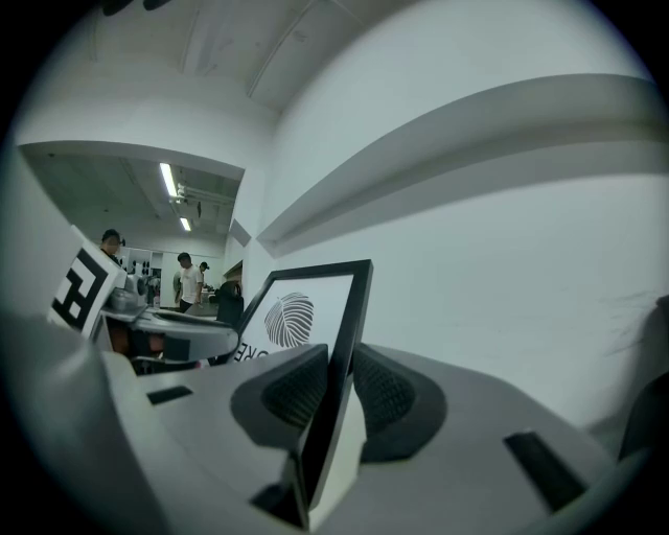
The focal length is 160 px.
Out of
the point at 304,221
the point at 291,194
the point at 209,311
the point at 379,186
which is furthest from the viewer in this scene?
the point at 209,311

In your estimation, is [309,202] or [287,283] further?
[309,202]

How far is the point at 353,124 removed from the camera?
410mm

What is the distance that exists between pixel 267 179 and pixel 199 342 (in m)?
1.447

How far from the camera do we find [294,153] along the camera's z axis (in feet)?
2.562

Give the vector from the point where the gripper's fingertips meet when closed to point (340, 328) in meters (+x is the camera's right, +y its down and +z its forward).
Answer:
(0.008, -0.002, 0.016)

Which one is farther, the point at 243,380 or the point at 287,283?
the point at 287,283

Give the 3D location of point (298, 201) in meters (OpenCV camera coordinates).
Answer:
(-0.174, -0.280, 0.643)

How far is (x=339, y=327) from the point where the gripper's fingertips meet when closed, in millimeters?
18

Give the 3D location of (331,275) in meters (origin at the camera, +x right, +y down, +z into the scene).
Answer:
(-0.007, 0.010, 0.155)

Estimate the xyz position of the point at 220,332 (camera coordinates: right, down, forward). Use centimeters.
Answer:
(-10.9, 6.2, 11.8)

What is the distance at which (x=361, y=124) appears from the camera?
0.383 meters

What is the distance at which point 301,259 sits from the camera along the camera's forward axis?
35.16 inches

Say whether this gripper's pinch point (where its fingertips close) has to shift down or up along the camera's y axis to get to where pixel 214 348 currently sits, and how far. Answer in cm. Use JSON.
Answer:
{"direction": "down", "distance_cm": 2.2}

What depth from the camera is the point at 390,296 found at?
463 millimetres

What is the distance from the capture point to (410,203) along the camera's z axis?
1.427 ft

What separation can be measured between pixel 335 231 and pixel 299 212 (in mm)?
228

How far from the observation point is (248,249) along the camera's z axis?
1.225 meters

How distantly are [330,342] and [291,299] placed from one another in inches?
2.44

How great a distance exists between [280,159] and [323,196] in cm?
71.2

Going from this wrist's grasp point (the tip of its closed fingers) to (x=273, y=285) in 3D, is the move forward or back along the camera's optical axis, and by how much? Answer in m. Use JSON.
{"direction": "forward", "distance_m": 0.072}

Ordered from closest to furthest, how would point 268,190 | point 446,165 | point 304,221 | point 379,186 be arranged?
point 446,165
point 379,186
point 304,221
point 268,190

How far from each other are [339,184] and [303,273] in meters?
0.475

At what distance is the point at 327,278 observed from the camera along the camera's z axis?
15.5 centimetres

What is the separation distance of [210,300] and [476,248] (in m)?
3.392

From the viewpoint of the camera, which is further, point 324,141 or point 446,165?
point 324,141

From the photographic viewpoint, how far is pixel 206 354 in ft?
0.329
